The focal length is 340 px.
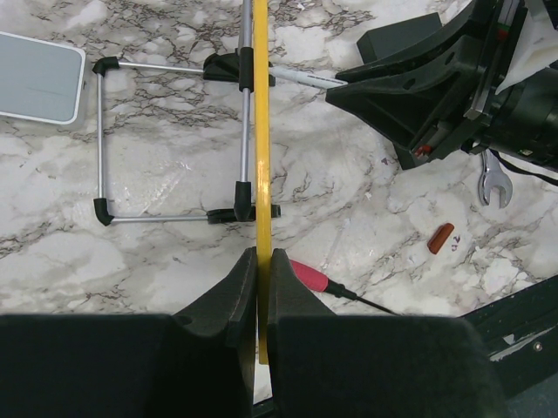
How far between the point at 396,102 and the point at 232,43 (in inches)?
7.73

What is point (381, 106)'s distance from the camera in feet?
0.85

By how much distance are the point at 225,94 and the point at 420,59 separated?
0.644 ft

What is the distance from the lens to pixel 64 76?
0.30m

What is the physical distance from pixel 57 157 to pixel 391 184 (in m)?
0.34

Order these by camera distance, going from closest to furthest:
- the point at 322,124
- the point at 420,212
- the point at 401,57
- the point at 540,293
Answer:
1. the point at 401,57
2. the point at 322,124
3. the point at 420,212
4. the point at 540,293

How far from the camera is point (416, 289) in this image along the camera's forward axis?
40.3 cm

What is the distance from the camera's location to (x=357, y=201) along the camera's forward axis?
15.21 inches

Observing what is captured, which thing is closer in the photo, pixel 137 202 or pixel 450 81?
pixel 450 81

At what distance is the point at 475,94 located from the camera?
0.18 meters

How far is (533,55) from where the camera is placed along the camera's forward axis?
164 millimetres

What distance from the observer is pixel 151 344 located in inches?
1.34

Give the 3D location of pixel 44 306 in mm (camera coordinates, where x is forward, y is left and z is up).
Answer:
(304, 214, -84)

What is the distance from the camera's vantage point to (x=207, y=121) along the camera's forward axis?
1.134ft

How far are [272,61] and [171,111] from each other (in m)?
0.12

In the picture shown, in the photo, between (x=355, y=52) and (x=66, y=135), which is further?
(x=355, y=52)

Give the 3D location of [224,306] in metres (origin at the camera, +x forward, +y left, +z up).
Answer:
(0.085, 0.014, -0.023)
